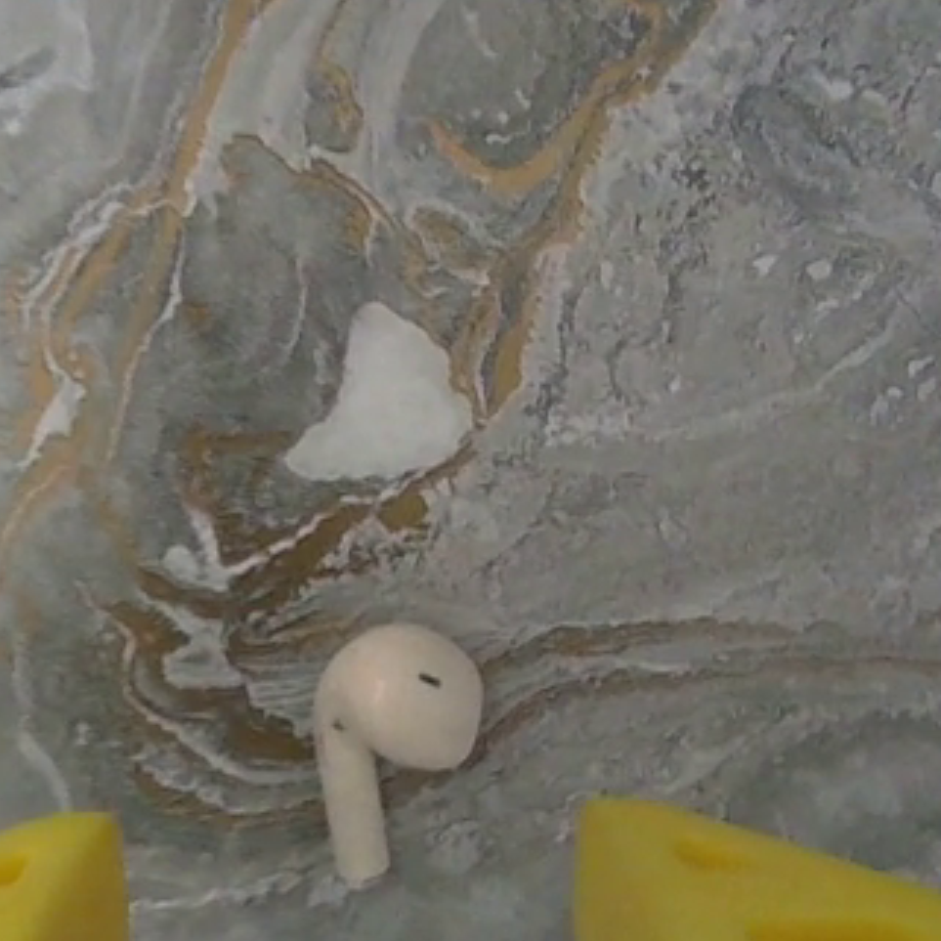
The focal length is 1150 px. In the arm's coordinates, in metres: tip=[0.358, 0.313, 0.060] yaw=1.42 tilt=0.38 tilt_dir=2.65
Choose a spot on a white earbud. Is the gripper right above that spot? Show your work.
White earbud: pixel (403, 696)
Where the gripper would land: (306, 717)
Gap right in the image ~ 0.009 m
Gap up in the image ~ 0.004 m
Image right, in the arm's axes = (cos(yaw), sin(yaw)) = (cos(1.42), sin(1.42)) = (0.150, 0.989)
Image up, in the arm's axes = (-sin(yaw), cos(yaw)) = (-0.989, 0.150)
Move = gap right * image right + gap up * image up = 0.009 * (0.150, 0.989) + 0.004 * (-0.989, 0.150) = (-0.003, 0.010) m
New position = tip + move = (0.358, 0.313) + (-0.003, 0.010) = (0.355, 0.323) m
Distance to move = sqrt((-0.003)**2 + 0.010**2) = 0.010 m
Lined up (within 0.02 m)? 0.010 < 0.02, so yes
